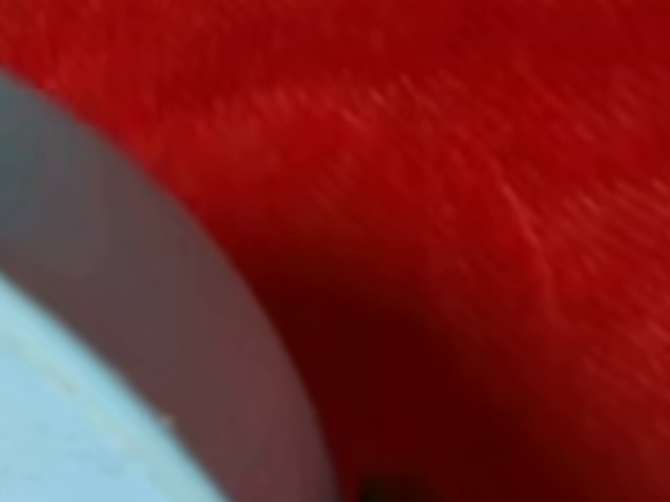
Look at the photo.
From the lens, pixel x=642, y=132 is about 19 centimetres away.
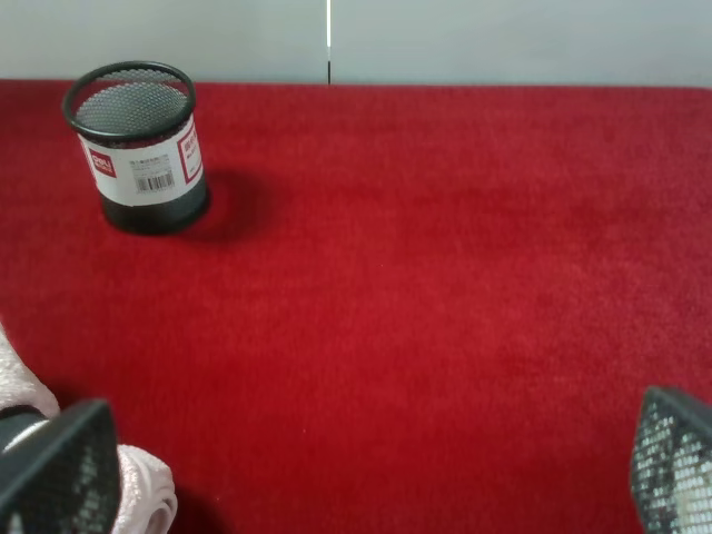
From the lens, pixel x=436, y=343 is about 46 centimetres away.
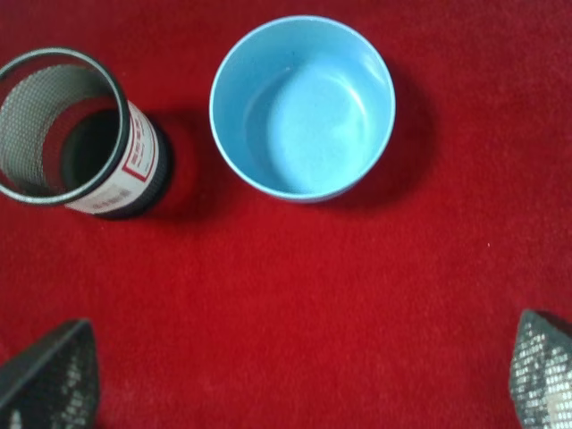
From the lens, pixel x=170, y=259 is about 38 centimetres away.
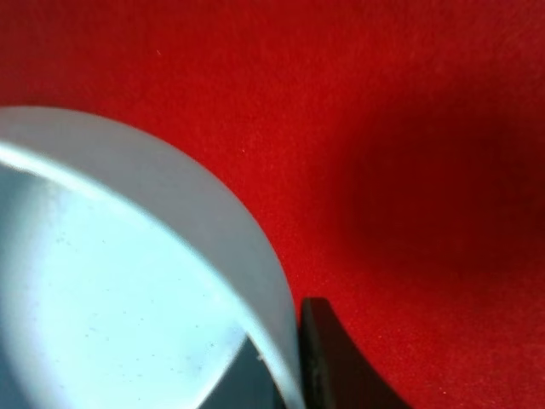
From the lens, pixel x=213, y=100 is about 29 centimetres away.
